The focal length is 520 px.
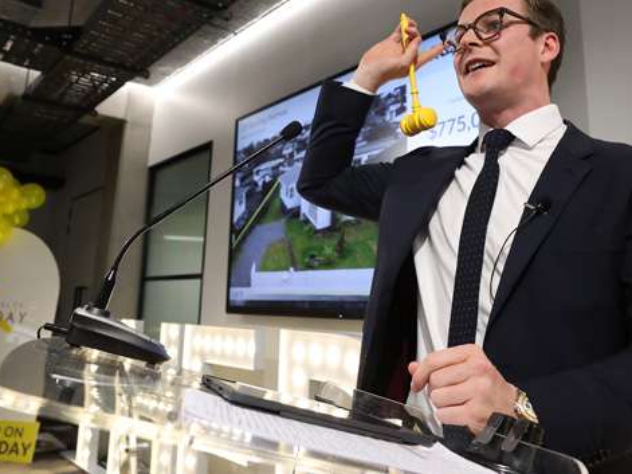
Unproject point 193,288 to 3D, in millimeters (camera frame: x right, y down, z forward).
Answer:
(-1063, 446, 4454)

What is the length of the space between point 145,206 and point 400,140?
140 inches

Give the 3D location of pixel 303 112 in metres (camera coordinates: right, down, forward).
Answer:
(-0.08, -0.82, 3.49)

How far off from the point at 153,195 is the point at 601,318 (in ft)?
17.0

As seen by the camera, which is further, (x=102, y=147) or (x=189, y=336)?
(x=102, y=147)

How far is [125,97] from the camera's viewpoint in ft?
18.3

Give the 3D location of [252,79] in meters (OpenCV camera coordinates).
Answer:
(-0.50, -1.23, 4.15)

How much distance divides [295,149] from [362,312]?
4.03ft

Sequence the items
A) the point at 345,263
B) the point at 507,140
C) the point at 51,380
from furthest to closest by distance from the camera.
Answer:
the point at 345,263
the point at 507,140
the point at 51,380

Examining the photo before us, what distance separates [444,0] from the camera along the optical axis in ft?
9.43

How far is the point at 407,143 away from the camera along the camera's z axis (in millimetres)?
2767

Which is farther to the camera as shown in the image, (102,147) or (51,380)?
(102,147)

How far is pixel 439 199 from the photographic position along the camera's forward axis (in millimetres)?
1090

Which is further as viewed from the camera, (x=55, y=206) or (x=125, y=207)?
(x=55, y=206)

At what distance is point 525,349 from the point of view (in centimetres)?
81

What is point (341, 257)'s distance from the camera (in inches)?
118

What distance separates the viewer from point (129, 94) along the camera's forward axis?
5599mm

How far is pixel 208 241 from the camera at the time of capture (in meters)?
4.23

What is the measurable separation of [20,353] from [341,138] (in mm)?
797

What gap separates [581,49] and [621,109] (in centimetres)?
34

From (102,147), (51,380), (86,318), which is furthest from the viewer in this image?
(102,147)

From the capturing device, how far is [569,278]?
81 centimetres

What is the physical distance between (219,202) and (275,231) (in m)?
0.89
